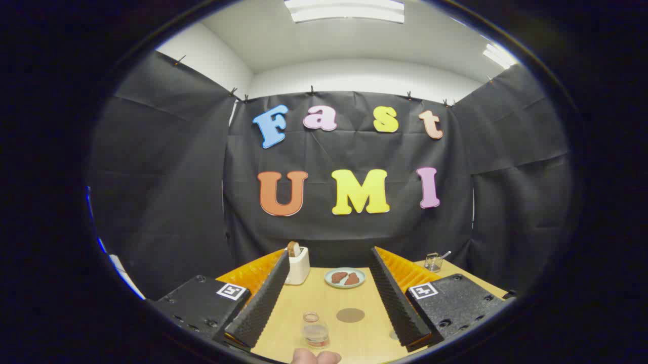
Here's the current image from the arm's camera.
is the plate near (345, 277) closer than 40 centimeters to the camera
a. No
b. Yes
a. No
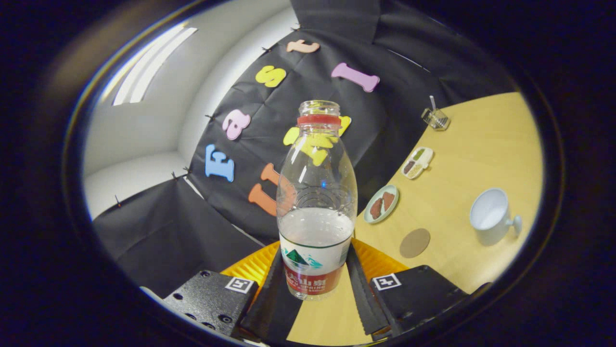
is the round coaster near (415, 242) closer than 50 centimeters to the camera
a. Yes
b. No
a. Yes
